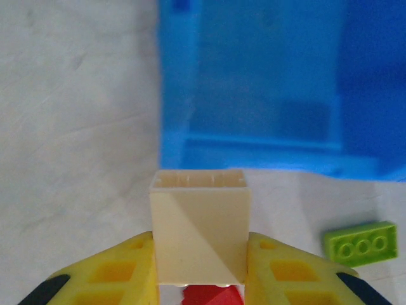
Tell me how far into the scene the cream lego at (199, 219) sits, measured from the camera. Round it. 8cm
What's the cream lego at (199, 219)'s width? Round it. 3cm
